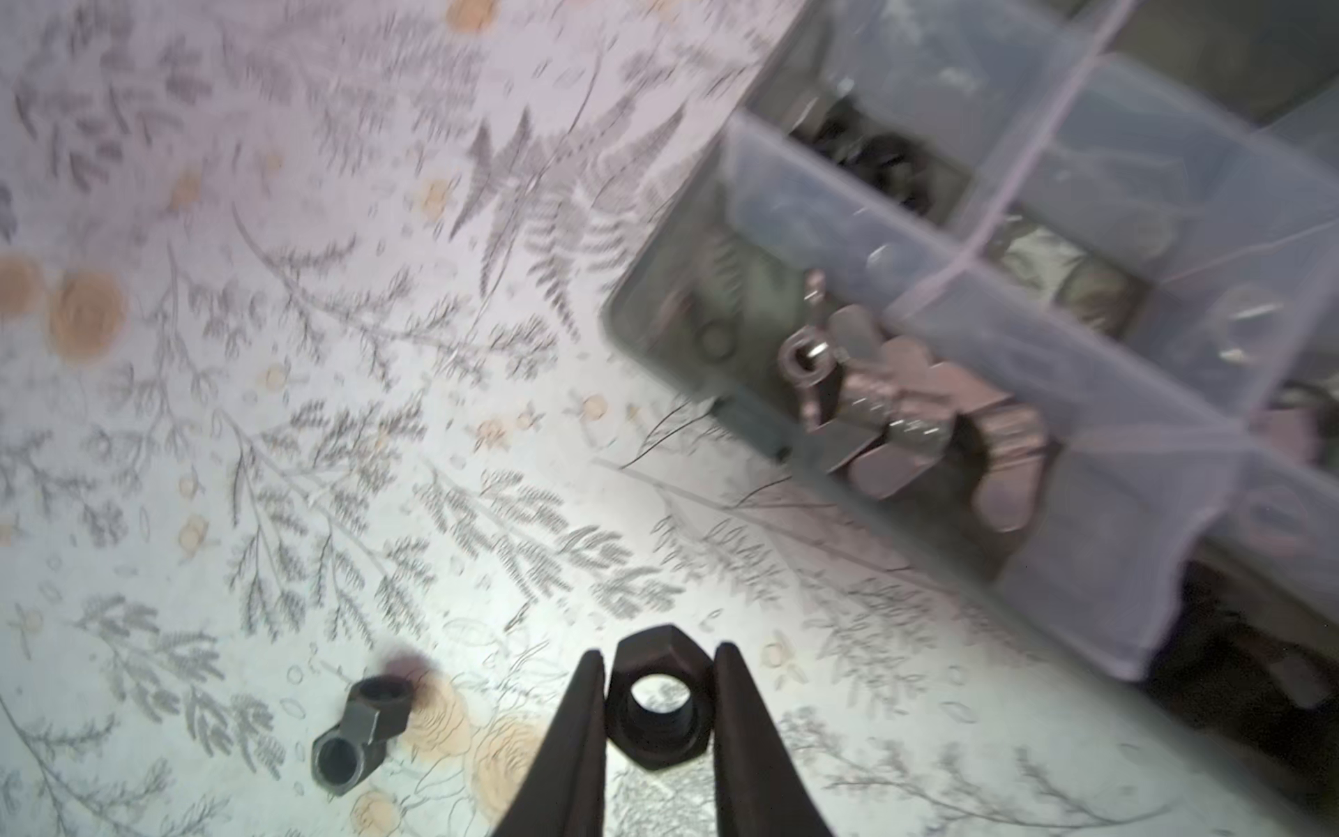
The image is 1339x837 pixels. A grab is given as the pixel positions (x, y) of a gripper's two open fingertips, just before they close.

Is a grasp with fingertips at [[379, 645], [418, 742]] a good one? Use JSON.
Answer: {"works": true}

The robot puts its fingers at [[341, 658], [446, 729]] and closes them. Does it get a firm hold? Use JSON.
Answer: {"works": true}

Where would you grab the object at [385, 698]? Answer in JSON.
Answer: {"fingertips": [[363, 750], [422, 649]]}

